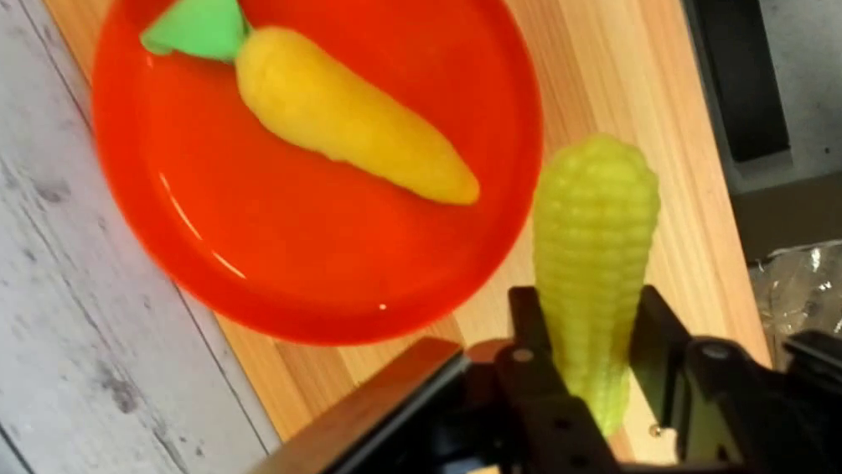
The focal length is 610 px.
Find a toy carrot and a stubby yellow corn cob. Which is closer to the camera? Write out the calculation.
Toy carrot: at (309, 99), depth ≈ 23.1 cm
Stubby yellow corn cob: at (596, 195), depth ≈ 13.6 cm
Comparison: 13.6 < 23.1
Answer: stubby yellow corn cob
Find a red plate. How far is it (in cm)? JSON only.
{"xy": [332, 261], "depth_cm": 28.4}
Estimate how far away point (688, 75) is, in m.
0.260
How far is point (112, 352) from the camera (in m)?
0.238
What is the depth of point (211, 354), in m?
0.292
